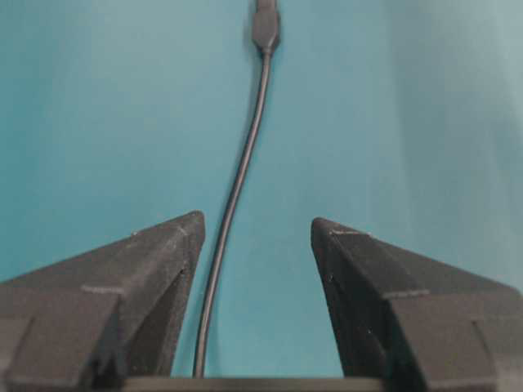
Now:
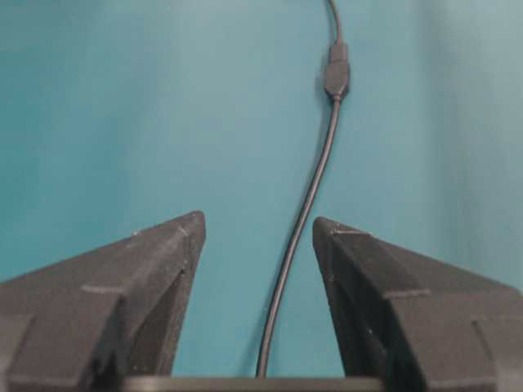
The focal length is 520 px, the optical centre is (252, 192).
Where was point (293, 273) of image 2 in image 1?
[230, 252]
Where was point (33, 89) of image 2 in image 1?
out of view
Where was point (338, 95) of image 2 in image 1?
[268, 47]
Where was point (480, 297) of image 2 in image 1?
on the gripper
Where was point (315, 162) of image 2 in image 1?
[247, 125]
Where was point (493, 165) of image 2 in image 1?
[436, 116]
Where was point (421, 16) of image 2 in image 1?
out of view
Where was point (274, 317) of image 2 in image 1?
[210, 302]
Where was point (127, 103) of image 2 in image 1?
[35, 70]
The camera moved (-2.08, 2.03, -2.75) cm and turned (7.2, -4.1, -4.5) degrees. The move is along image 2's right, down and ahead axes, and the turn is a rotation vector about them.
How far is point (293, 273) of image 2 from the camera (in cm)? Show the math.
Match in image 1: (230, 252)
Lens distortion: small
With the camera's turn undone = (230, 252) rotated by (-7.2, 4.1, 4.5) degrees = (260, 319)
Disparity in y = 319 − 273 = 46 px
Pixels from centre = 319 − 192 = 127 px
Depth = (focal length × move down − pixels from centre × move ahead) / disparity = (520 × 2.03 − 127 × (-2.75)) / 46 = (1055.6 − (-349.25)) / 46 = 1404.85 / 46 = 30.5 cm
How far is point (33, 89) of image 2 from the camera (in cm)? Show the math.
Match in image 1: out of view, so can't triangulate
Estimated depth ≈ 40.7 cm
